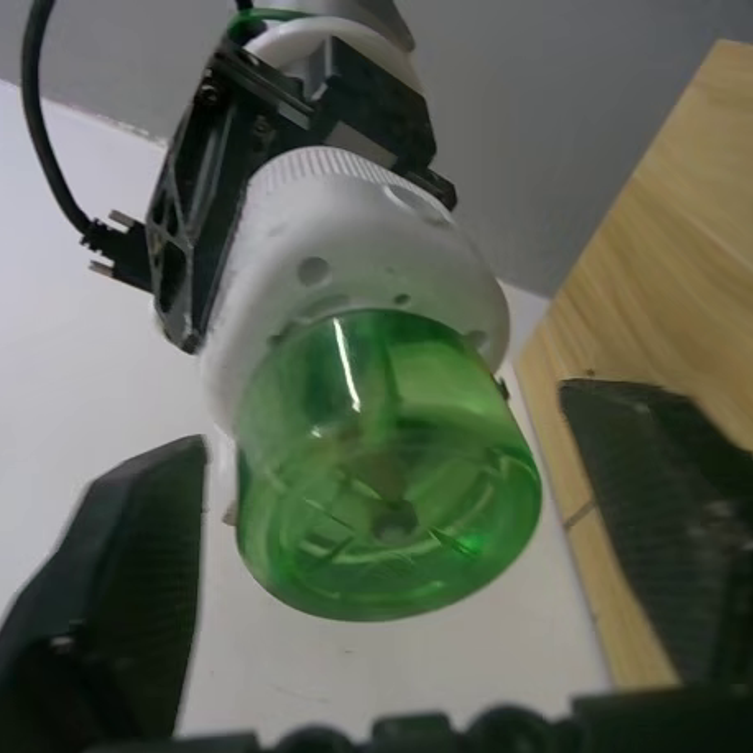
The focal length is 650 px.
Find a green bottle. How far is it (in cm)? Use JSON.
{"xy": [436, 459], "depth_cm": 9.4}
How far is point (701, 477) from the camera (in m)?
0.074
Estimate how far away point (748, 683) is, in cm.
6.9
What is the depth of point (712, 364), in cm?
38.4
